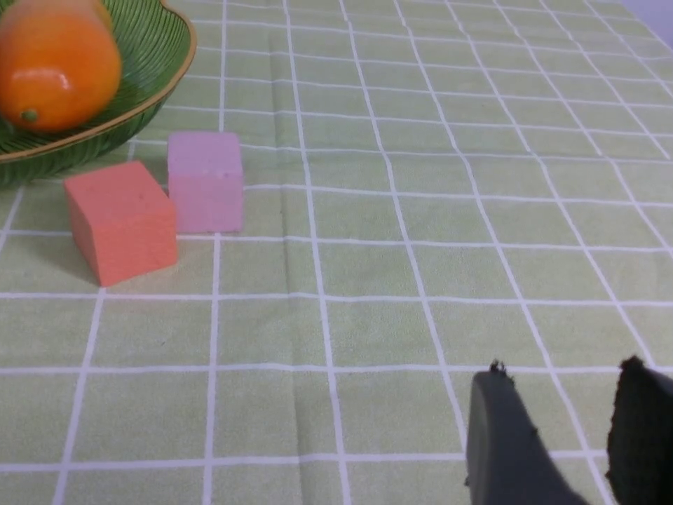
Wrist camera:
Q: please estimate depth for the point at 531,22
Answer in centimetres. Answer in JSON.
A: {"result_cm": 57.6}
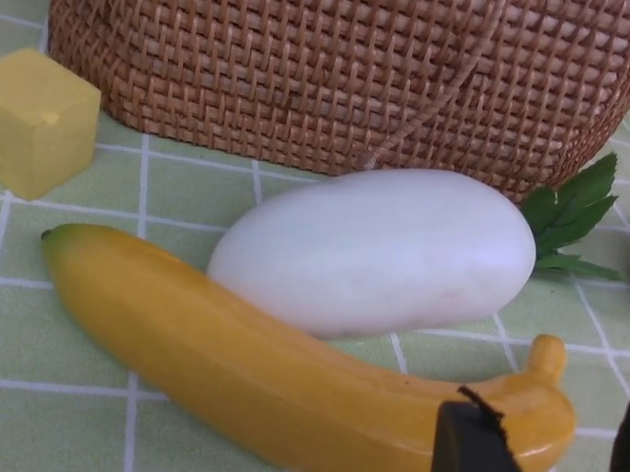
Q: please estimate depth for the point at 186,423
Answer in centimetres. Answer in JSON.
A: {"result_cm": 23.2}
